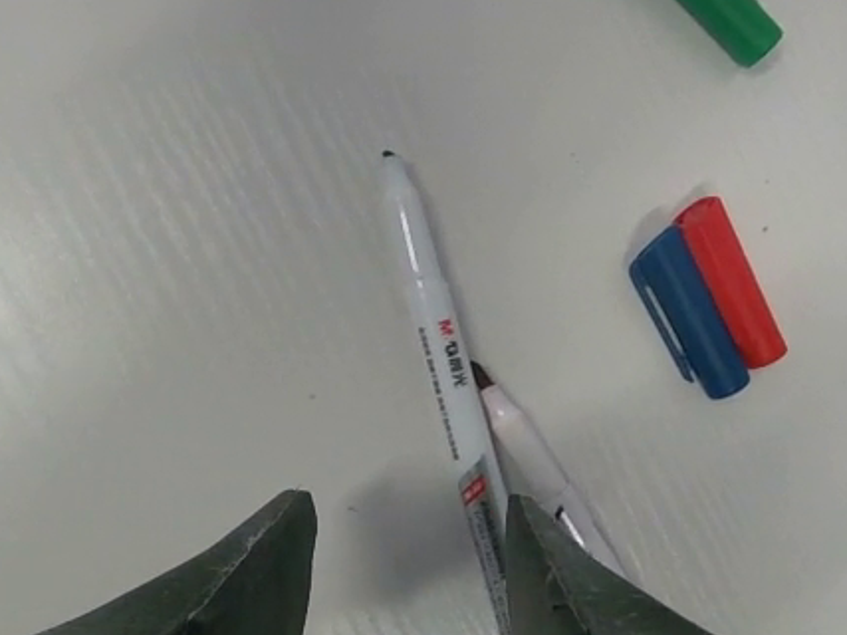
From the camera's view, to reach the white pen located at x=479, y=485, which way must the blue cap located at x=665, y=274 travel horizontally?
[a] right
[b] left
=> b
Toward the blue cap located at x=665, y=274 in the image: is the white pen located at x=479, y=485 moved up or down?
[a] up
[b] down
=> a
